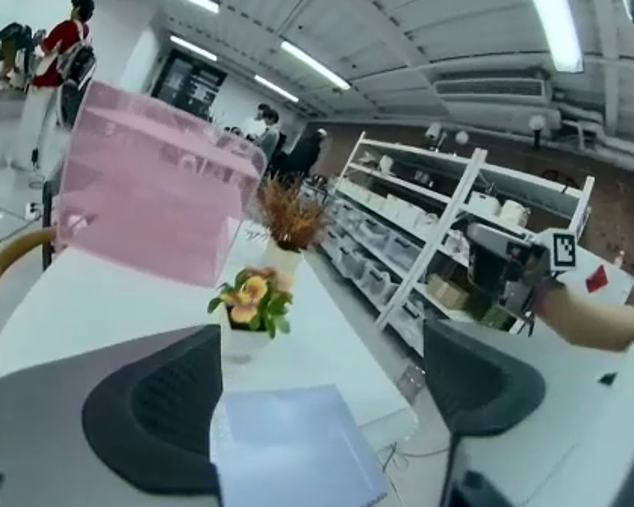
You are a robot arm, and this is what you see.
Can you tell me whether point [306, 59] or point [416, 126] is closer to the camera? Return JSON.
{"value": "point [306, 59]"}
What's the camera's distance to point [315, 65]? Measure in m. Return JSON.
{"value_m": 2.63}
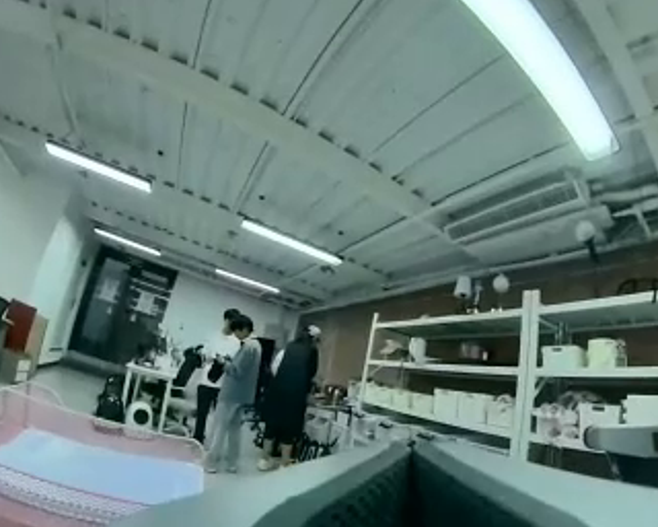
Can you tell me whether point [140, 402] or point [159, 250] is closer to the camera? Return JSON.
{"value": "point [140, 402]"}
What's the camera's distance to point [556, 126]? Measure in m. Return JSON.
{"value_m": 1.56}
